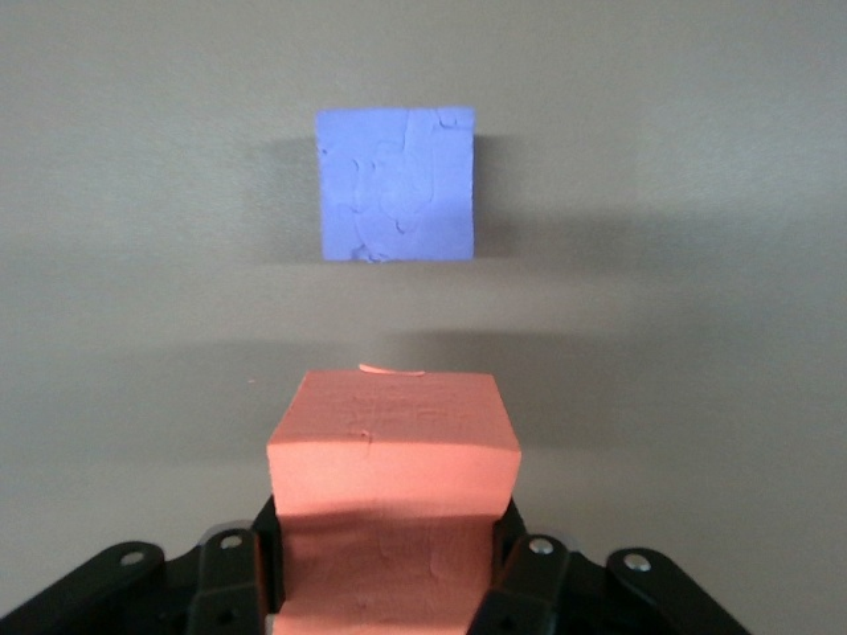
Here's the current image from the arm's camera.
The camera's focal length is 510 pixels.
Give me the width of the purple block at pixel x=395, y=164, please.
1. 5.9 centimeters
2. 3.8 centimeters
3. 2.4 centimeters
1
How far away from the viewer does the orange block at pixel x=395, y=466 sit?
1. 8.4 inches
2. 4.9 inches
2
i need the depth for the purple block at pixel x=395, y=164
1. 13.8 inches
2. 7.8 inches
2
